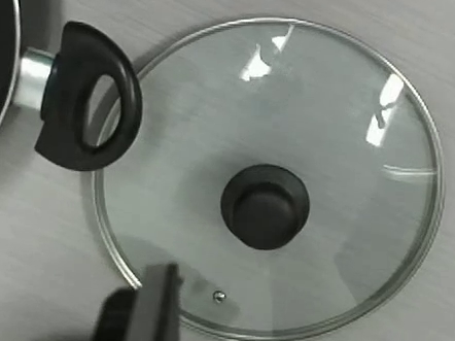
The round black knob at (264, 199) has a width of 5.7 centimetres.
